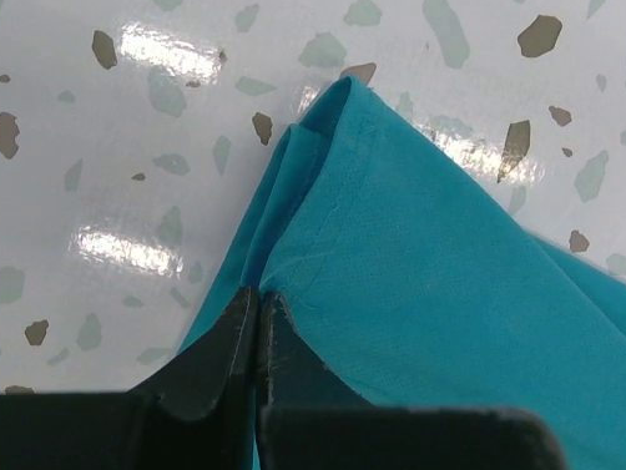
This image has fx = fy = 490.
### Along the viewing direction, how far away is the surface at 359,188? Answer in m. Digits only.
0.191

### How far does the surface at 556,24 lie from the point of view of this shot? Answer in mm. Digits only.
193

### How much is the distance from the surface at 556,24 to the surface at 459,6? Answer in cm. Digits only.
4.1

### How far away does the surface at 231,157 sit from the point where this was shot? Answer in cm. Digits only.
18.9

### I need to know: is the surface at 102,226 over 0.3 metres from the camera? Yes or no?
no

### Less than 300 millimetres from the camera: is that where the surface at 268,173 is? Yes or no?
yes

